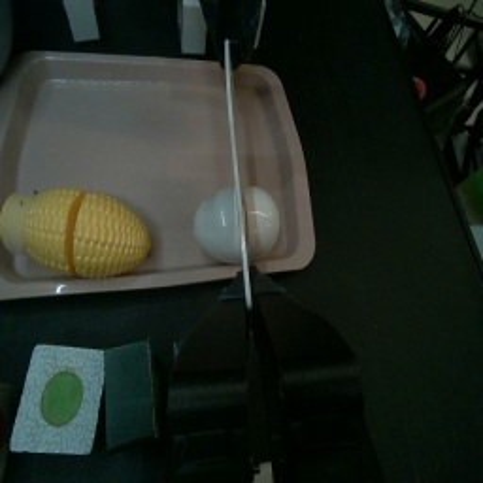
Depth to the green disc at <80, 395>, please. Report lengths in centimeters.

The depth is 12.2 cm.

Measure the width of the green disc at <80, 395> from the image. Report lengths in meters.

I'd estimate 0.015 m.

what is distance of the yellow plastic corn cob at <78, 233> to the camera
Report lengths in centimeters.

It's 13.9 cm away.

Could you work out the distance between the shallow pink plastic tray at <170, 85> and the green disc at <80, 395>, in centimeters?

Approximately 17.0 cm.

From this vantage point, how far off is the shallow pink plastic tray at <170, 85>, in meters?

Close to 0.223 m.

